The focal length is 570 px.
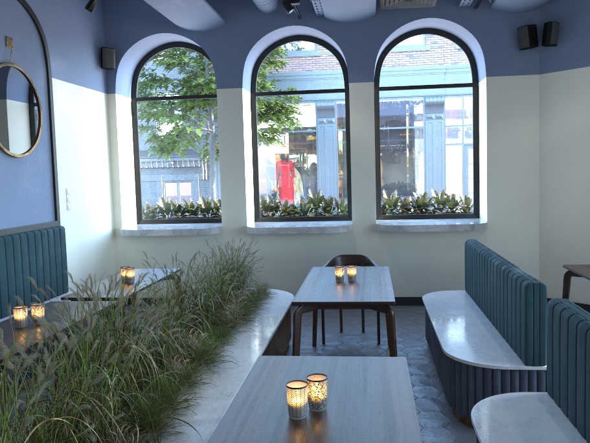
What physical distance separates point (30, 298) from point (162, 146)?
9.62 feet

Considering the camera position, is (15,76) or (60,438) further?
(15,76)

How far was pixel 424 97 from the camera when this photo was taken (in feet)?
23.6

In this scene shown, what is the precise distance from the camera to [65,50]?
6223 mm

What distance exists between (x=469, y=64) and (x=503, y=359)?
4.62m

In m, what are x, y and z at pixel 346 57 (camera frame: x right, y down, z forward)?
(0.61, -1.95, 6.79)

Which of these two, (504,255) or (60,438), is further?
(504,255)

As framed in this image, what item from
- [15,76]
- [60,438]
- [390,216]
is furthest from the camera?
[390,216]

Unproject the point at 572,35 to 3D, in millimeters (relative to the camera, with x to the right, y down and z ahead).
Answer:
(3028, -2023, 6192)

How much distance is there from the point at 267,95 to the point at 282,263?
7.18 feet

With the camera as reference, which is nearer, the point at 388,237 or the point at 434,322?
the point at 434,322

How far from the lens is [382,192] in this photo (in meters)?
7.36

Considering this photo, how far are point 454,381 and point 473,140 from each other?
4.19 metres

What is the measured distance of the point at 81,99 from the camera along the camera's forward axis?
6558 mm

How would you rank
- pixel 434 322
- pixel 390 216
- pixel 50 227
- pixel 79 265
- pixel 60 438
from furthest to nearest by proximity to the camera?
pixel 390 216, pixel 79 265, pixel 50 227, pixel 434 322, pixel 60 438

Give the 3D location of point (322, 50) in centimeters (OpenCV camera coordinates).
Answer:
(36, -218, 730)

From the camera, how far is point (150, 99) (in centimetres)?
763

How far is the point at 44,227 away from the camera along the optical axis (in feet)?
18.9

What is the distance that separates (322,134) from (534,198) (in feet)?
8.82

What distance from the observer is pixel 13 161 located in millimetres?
5312

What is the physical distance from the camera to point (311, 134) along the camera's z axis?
742 cm

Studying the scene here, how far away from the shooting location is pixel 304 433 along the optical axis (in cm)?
194

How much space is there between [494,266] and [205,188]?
443 centimetres
